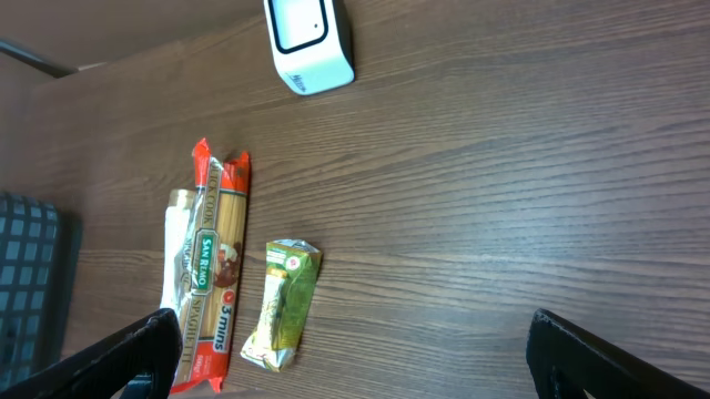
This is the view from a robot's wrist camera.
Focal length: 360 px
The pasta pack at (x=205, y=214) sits 44.6 cm from the camera.
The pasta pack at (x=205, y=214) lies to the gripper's left.
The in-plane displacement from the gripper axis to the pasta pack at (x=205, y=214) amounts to 18.4 cm left and 13.3 cm down.
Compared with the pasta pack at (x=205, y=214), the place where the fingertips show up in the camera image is lower.
